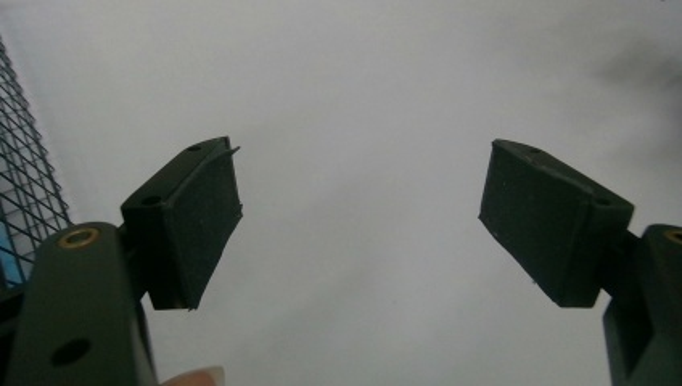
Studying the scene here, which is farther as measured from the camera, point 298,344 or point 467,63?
point 467,63

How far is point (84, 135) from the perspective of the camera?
0.204m

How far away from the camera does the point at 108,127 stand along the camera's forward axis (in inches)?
8.24

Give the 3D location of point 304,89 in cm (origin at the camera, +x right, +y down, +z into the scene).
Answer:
(-2.5, -7.3, 24.7)

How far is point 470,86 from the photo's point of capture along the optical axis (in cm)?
27.4

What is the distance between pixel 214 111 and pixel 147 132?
42 mm

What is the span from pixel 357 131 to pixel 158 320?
0.521 ft

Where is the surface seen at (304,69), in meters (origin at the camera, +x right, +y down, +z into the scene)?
(-0.025, -0.090, 0.257)

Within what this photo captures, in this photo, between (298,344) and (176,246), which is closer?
(176,246)

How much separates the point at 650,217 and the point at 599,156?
0.174 feet

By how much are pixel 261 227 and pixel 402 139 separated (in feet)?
0.370

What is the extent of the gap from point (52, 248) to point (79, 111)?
7.43 inches

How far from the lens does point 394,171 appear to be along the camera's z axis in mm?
225

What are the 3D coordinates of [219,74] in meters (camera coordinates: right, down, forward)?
(-0.084, -0.082, 0.243)

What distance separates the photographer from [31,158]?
19.2 cm

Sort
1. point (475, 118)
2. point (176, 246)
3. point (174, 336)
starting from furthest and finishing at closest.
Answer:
point (475, 118), point (174, 336), point (176, 246)

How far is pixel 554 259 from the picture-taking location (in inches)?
3.24

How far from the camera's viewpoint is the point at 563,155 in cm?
25.4

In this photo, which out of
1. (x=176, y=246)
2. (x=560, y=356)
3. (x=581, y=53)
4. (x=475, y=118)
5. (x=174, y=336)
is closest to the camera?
(x=176, y=246)

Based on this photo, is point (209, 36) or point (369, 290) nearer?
point (369, 290)

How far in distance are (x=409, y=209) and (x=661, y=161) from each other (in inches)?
8.54

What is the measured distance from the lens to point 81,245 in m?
0.067

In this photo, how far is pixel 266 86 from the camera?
24.4 centimetres
